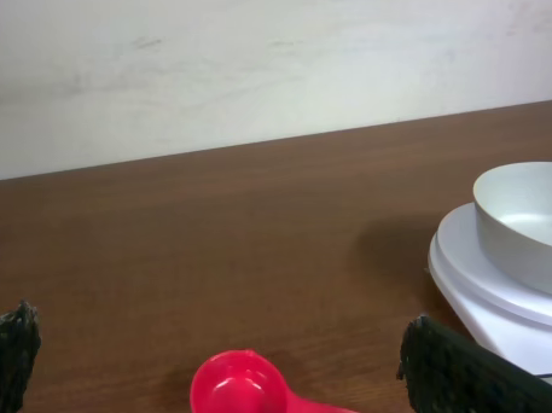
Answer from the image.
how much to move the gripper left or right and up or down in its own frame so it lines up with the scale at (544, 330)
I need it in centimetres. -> In the gripper's own frame, pointing the fingers straight at the scale at (544, 330) calls for a shift of 20.8 centimetres right and 11.8 centimetres down.
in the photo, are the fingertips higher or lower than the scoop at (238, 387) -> In the photo, the fingertips appear higher than the scoop at (238, 387).
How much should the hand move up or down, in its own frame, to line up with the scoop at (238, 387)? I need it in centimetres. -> In gripper coordinates, the vertical correction needed to align with the scoop at (238, 387) is 14.8 centimetres down.
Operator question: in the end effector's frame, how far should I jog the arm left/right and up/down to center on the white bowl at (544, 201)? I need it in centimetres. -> In the end effector's frame, pointing the fingers straight at the white bowl at (544, 201) calls for a shift of 25.7 centimetres right and 7.0 centimetres down.
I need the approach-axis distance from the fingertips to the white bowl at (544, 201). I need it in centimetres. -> The white bowl at (544, 201): 21.0 centimetres.
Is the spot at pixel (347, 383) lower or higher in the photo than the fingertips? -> The spot at pixel (347, 383) is lower in the photo.
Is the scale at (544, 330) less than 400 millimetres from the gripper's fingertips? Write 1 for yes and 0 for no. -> 1
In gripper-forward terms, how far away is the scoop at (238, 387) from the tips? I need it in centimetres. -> Close to 10.0 centimetres.
